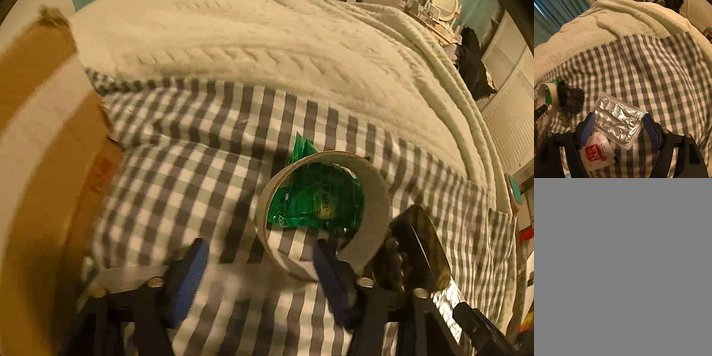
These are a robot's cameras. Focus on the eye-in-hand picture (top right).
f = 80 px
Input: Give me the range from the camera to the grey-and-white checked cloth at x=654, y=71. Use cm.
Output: 13.6 centimeters
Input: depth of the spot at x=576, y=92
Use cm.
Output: 14.8 centimeters
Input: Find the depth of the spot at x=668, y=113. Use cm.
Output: 11.6 centimeters
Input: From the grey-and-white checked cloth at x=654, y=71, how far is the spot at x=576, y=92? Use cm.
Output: 15.0 centimeters
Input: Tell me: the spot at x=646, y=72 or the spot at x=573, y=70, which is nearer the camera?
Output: The spot at x=646, y=72
